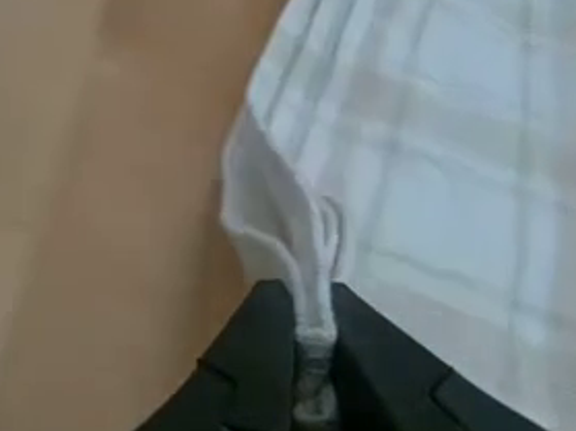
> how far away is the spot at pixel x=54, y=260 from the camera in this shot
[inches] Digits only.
6.3
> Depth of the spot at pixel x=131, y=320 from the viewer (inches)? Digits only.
6.1
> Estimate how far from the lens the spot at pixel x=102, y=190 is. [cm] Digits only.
17.3
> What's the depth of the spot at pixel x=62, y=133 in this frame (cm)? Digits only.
18.1
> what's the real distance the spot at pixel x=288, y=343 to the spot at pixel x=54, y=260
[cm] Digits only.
9.5
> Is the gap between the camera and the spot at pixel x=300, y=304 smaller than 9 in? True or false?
True
